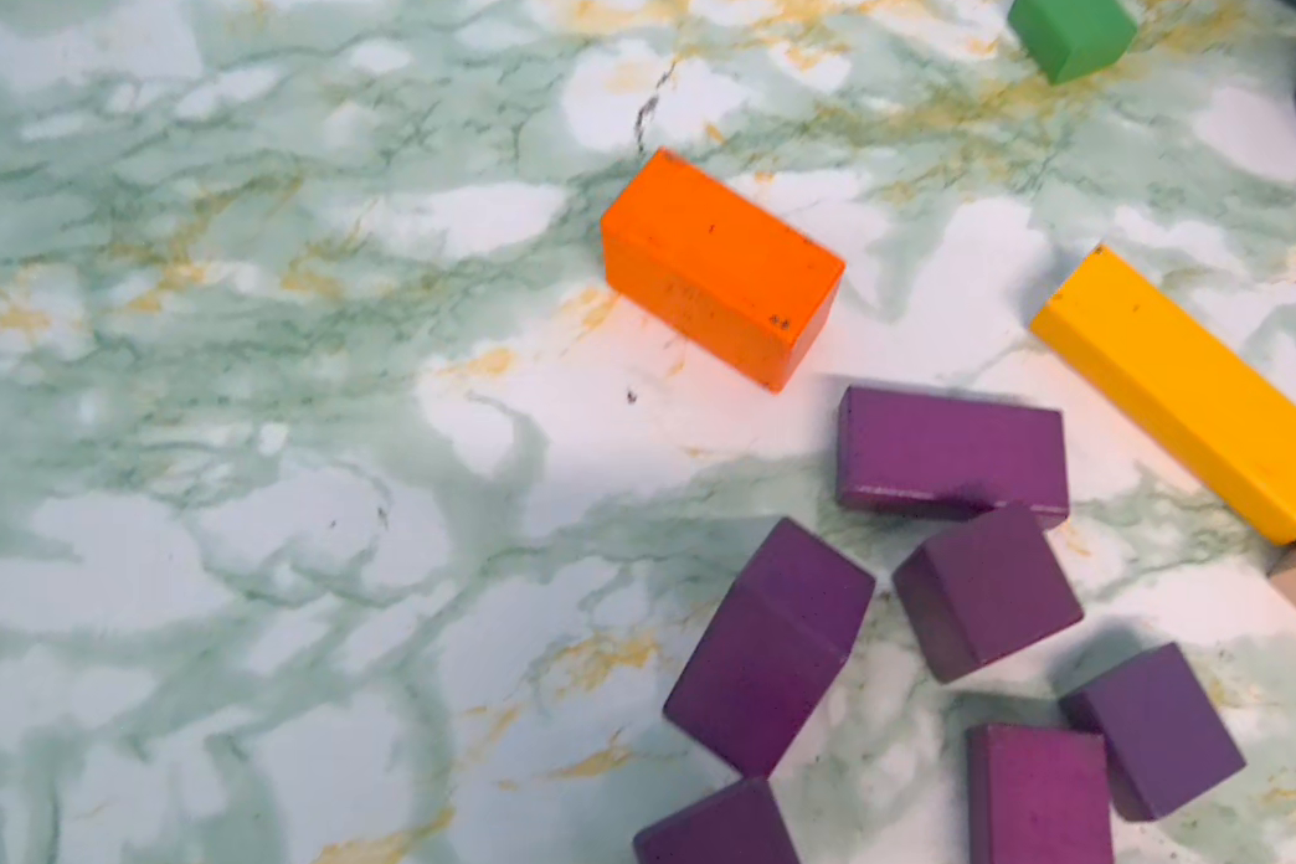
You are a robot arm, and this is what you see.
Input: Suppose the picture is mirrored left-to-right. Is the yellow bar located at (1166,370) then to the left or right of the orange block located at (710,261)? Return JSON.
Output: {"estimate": "left"}
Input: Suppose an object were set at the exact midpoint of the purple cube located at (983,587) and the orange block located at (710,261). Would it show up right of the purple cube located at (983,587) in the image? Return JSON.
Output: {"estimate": "no"}
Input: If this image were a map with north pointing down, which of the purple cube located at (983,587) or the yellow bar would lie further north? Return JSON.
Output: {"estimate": "the purple cube"}
